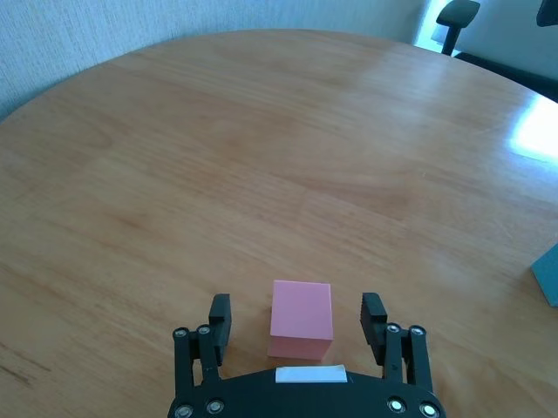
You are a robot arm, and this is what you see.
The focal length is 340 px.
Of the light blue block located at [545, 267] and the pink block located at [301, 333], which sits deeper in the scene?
the light blue block
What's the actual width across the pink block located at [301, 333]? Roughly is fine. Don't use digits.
three centimetres
